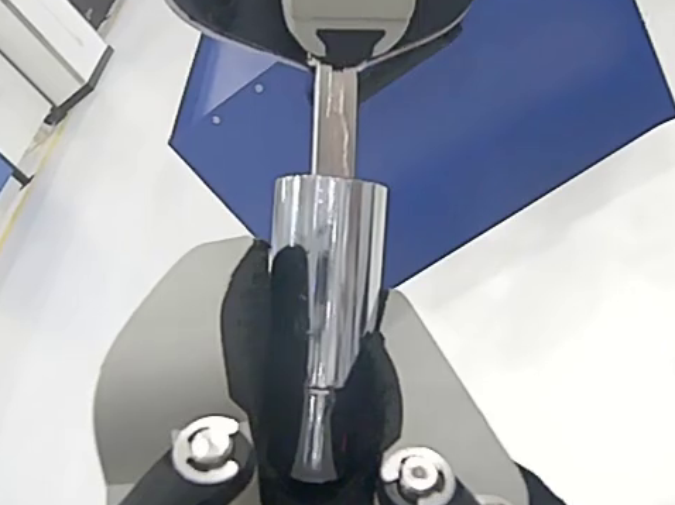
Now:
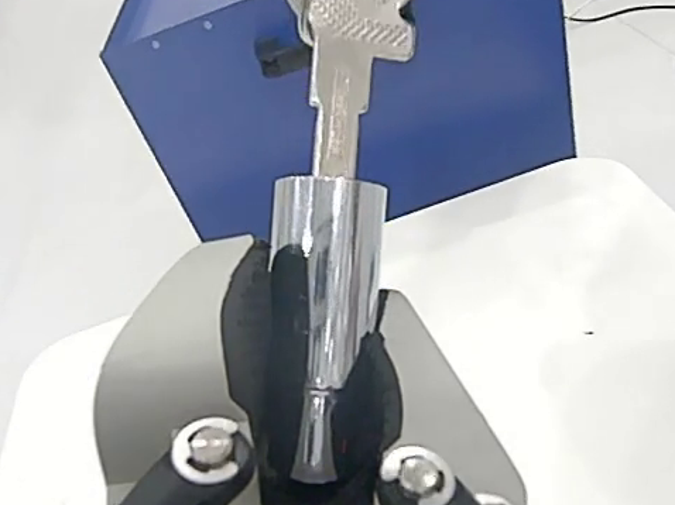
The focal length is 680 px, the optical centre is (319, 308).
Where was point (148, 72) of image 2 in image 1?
[215, 146]
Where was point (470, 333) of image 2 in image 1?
[588, 337]
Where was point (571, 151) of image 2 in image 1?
[671, 111]
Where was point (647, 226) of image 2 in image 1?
out of view
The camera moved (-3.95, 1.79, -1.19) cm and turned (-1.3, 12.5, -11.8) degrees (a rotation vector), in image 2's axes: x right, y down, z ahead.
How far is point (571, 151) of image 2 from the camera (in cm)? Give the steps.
Same point in image 1: (671, 111)
Lens distortion: too large to triangulate
Estimated depth ≈ 70.4 cm
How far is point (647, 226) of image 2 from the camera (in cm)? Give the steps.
Same point in image 1: out of view, so can't triangulate
Estimated depth ≈ 53.3 cm
